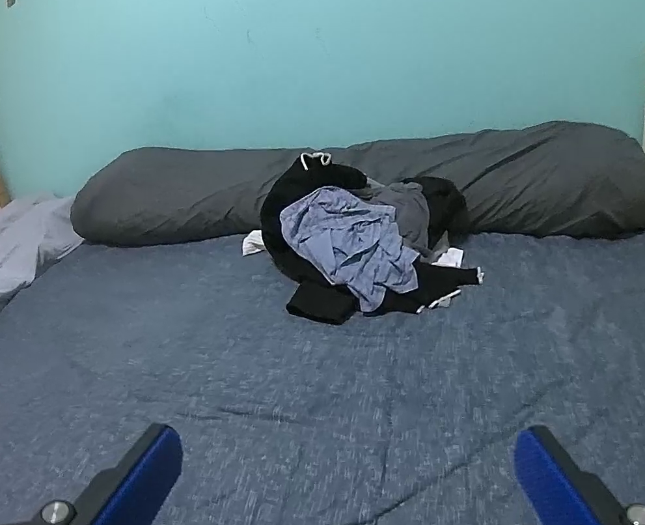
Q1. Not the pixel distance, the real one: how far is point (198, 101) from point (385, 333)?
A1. 104.0 centimeters

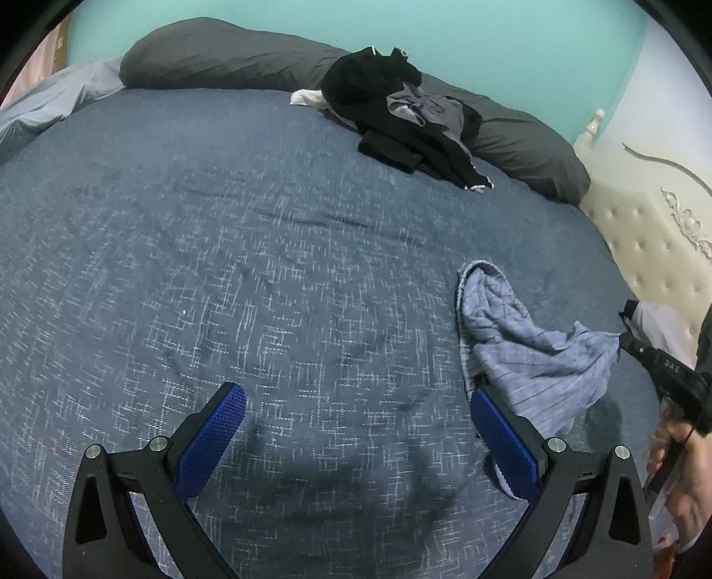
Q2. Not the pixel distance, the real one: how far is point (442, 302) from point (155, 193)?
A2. 33.5 centimeters

